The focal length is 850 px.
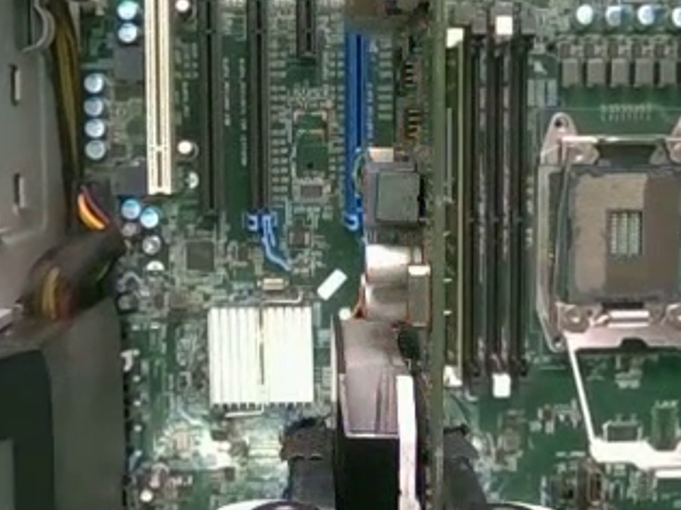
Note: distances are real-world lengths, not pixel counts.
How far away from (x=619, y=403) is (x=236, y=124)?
0.678 ft

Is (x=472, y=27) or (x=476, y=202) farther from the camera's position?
(x=476, y=202)

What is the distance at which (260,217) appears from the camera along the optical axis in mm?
353

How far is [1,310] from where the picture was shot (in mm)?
277

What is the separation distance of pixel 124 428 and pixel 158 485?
0.094 ft

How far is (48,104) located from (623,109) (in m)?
0.239

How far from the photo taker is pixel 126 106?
352mm

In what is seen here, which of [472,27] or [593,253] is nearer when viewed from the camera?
[472,27]

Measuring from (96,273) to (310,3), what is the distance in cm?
13.8

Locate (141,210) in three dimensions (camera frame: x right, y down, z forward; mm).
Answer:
(-83, -19, 353)

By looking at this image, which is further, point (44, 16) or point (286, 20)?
point (286, 20)

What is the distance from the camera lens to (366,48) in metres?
0.349

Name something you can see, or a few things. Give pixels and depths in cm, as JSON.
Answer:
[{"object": "empty CPU socket", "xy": [625, 249], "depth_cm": 36.9}, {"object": "gpu", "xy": [377, 476], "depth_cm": 12.1}]

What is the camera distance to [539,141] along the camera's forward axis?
1.188ft

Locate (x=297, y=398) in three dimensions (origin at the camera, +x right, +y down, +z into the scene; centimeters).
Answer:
(-1.9, 6.1, 36.5)

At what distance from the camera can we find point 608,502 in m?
0.384

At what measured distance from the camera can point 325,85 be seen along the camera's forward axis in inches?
14.01

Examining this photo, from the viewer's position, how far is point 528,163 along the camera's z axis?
1.190 feet
